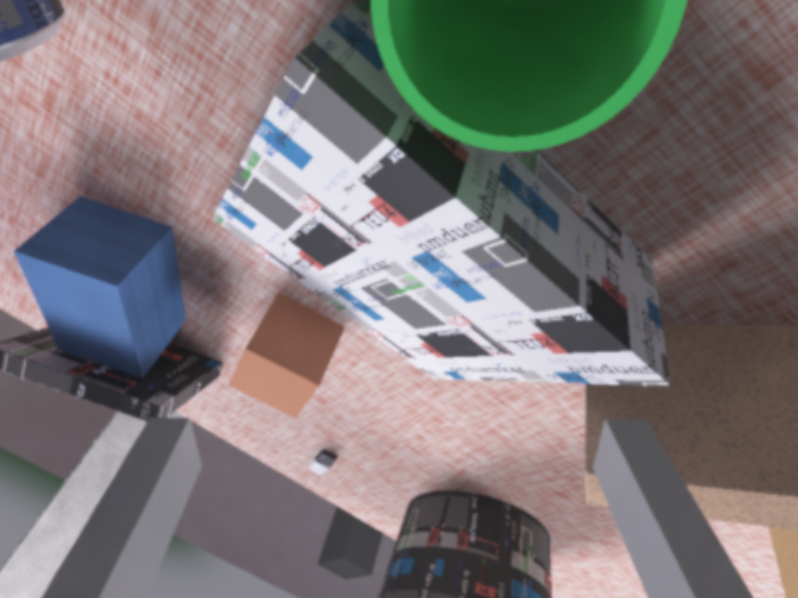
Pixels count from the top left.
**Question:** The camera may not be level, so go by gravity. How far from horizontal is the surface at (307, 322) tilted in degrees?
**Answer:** 90

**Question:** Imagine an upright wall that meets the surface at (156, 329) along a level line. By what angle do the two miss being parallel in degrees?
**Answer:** 0

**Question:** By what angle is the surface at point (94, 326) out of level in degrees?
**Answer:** 0

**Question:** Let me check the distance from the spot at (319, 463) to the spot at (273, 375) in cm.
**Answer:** 15

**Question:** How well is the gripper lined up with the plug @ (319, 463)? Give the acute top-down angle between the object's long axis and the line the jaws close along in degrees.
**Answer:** 63

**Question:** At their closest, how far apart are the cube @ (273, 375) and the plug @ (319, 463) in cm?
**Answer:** 10

